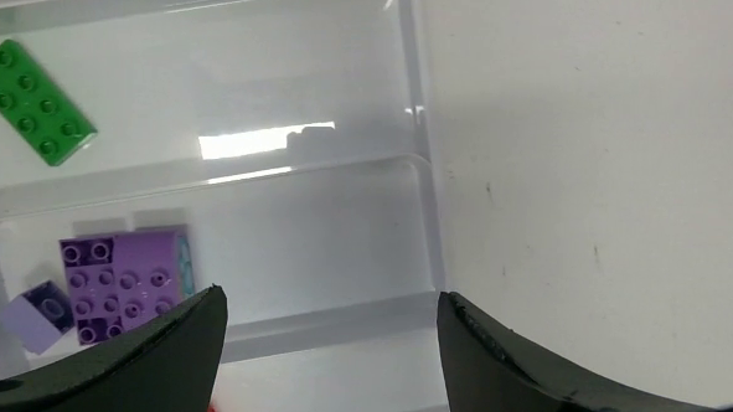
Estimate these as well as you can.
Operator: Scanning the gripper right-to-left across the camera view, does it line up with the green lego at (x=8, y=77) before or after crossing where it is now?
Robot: after
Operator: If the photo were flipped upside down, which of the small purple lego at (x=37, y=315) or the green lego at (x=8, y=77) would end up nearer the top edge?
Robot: the small purple lego
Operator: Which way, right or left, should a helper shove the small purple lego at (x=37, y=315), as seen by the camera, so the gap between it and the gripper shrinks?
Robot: right
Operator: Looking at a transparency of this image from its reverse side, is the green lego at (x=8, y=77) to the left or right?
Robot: right
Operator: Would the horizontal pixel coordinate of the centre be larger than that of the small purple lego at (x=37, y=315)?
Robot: yes
